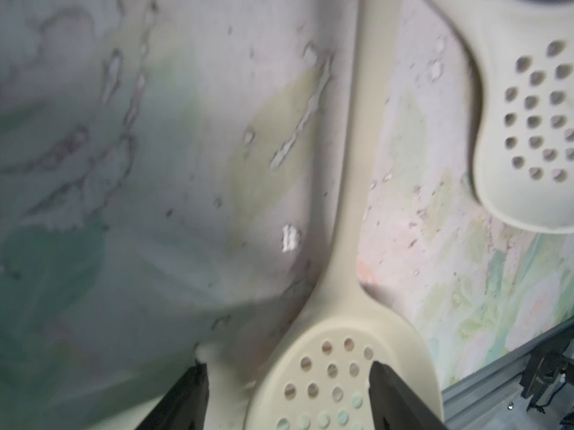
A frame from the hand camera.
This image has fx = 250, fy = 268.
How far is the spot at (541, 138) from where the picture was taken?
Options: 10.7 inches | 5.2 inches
5.2 inches
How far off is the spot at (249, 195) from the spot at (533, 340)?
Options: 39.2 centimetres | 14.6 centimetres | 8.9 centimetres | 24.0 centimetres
39.2 centimetres
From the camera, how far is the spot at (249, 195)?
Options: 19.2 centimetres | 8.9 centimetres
8.9 centimetres
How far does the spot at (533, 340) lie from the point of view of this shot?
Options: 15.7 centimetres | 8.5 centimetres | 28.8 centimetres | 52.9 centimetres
28.8 centimetres
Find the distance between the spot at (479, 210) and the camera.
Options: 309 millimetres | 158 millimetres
158 millimetres
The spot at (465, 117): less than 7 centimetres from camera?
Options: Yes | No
No
